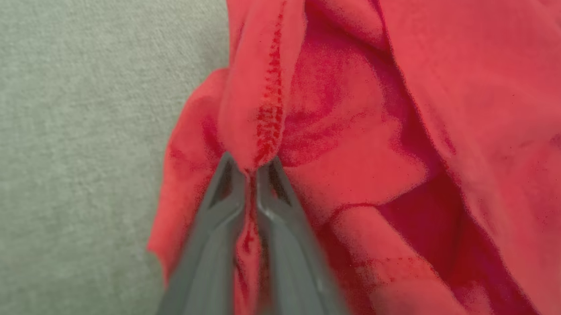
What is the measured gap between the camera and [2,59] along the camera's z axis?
0.328ft

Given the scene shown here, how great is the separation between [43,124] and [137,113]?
0.096 ft

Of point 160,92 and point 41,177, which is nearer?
point 41,177

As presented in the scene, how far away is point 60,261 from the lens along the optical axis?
0.251 ft

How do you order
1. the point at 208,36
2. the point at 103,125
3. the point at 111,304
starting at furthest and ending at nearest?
the point at 208,36, the point at 103,125, the point at 111,304

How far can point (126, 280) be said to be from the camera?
0.080 meters

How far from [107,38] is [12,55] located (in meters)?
0.034

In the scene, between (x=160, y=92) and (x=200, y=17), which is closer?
(x=160, y=92)

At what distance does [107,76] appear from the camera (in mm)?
111

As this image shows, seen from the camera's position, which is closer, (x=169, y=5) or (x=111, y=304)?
(x=111, y=304)

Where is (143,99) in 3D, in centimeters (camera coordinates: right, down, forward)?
(-4.9, -2.1, 11.0)

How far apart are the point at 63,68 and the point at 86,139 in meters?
0.033

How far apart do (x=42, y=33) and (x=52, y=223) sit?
79 mm

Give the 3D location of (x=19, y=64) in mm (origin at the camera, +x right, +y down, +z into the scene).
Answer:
(-91, -33, 101)

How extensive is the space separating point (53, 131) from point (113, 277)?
0.050m

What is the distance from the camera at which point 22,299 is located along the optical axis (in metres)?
0.070

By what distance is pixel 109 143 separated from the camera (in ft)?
0.319

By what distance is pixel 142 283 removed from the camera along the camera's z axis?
81mm

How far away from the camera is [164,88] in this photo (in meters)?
0.116

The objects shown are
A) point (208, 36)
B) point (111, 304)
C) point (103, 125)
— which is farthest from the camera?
point (208, 36)

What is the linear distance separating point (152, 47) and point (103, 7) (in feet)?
0.106

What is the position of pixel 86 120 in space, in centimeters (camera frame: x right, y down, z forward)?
(-6.3, -1.2, 9.8)

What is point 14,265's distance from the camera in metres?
0.072
